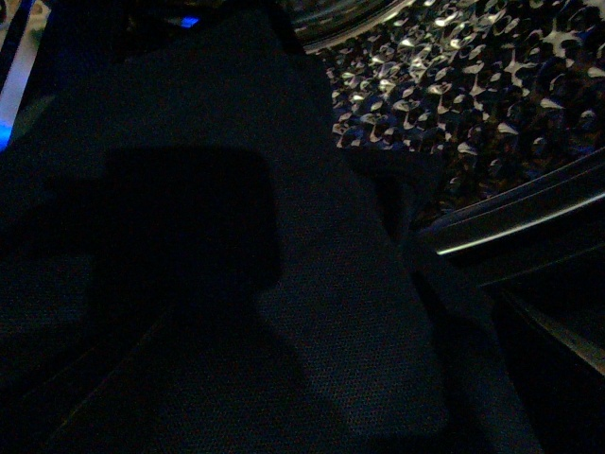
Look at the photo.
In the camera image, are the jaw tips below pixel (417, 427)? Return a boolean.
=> false
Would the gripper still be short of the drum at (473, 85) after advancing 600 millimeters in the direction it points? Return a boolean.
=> false
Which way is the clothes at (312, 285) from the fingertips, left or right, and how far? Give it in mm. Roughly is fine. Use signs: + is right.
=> -8
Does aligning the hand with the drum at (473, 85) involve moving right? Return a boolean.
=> true
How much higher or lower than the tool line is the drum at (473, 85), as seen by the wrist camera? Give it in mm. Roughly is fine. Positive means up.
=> 15
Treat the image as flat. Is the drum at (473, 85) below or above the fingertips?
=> above
